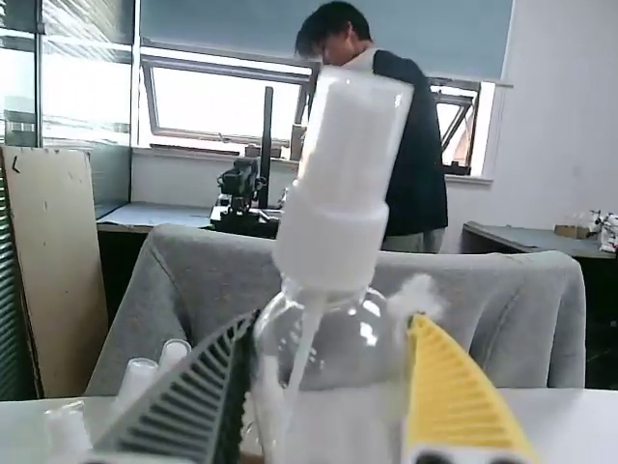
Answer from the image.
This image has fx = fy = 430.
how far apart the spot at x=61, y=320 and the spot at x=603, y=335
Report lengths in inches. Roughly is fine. ~86 in
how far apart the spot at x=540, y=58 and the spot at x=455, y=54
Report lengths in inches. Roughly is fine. ~19 in
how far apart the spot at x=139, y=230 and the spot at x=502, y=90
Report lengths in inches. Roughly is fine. ~72 in
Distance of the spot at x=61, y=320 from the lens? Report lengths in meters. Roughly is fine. 1.33 m, roughly.
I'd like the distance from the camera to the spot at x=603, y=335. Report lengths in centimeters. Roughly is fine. 196 cm or so.
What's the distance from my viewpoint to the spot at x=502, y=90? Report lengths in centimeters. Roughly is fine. 218 cm.
